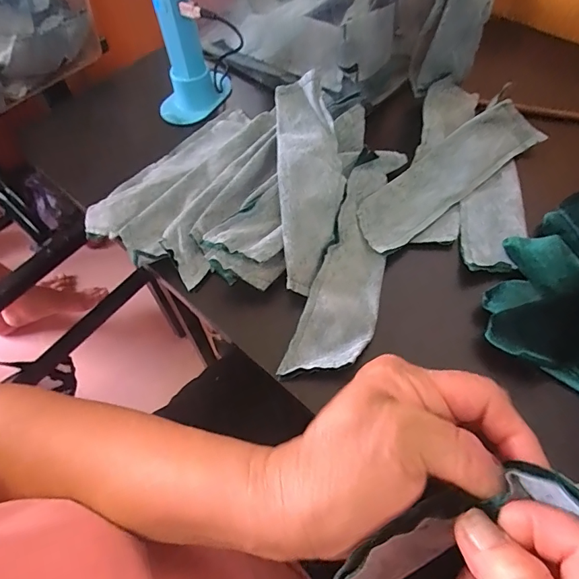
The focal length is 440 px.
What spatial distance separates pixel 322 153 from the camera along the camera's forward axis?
0.344 m

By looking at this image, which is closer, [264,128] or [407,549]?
[407,549]

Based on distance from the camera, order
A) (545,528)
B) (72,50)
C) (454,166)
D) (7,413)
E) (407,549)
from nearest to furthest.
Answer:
(545,528) → (407,549) → (7,413) → (454,166) → (72,50)

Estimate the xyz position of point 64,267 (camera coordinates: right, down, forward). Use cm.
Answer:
(-65.5, -6.4, 127.2)

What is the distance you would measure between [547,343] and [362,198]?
0.556ft

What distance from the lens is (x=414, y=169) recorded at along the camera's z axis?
0.377m

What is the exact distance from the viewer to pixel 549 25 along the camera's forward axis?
0.497 metres

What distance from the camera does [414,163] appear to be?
0.381 metres

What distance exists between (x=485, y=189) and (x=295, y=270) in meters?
0.181

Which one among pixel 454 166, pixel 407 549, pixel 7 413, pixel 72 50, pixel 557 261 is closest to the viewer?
pixel 407 549

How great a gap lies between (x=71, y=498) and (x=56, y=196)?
1189mm

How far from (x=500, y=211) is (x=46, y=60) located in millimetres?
493

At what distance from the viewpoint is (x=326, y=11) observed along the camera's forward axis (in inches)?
15.87

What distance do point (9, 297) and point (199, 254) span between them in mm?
461

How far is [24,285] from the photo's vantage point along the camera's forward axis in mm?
650

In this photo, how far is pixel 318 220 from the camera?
33.2 centimetres

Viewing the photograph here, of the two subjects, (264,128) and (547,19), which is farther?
(547,19)

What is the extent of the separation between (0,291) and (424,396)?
0.655m

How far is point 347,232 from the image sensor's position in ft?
1.122

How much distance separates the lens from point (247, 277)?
317mm

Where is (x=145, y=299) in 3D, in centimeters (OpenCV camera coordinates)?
(-37.7, 2.6, 114.5)

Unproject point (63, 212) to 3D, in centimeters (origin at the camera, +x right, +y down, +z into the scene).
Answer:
(-65.9, -22.5, 127.3)

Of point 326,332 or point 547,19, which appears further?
point 547,19
